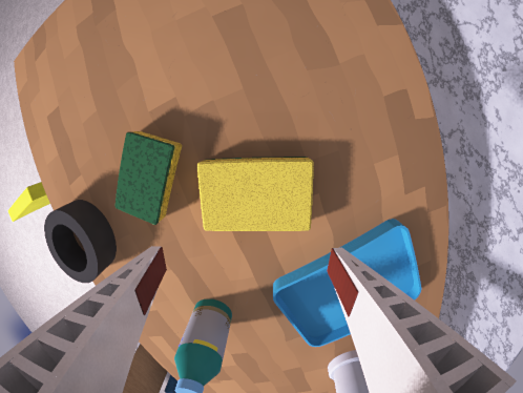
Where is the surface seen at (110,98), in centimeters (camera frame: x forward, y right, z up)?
(22.5, -18.4, 12.5)

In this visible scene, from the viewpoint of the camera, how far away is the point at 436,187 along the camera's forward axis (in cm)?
24.1

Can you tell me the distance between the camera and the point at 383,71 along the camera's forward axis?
0.681ft

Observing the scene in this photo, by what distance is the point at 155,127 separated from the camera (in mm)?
235

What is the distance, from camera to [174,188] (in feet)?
0.836

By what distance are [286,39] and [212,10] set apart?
9.0cm

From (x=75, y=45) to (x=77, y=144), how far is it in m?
0.150

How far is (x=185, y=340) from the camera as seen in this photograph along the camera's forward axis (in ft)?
0.736

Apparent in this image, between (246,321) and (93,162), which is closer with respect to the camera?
(93,162)

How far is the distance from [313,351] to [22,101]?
67.7 cm

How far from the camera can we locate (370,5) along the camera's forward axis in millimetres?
184

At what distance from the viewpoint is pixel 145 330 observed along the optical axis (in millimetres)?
333

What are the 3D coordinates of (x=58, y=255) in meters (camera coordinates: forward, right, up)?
(0.240, -0.302, -0.085)

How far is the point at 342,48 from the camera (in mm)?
204

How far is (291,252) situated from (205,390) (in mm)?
429

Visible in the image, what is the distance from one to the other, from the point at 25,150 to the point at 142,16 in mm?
1923

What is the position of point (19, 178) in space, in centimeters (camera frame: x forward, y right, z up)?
(116.2, -203.0, 19.2)

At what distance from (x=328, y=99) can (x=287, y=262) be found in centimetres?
19.5

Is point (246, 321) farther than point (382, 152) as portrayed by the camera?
Yes

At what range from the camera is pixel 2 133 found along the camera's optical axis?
1051 mm
